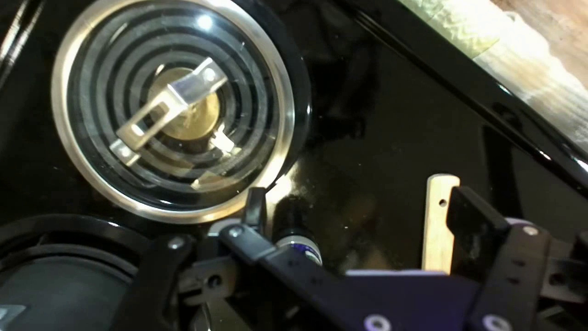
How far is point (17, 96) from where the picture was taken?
~252 millimeters

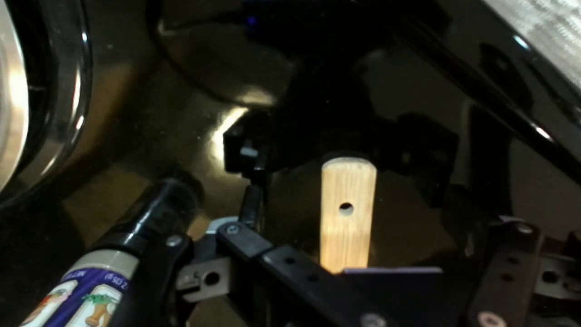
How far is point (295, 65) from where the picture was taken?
~143 millimeters

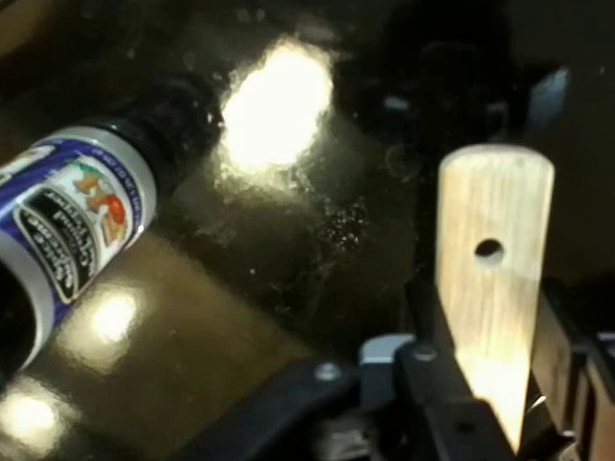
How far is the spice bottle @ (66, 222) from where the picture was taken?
~190 millimeters

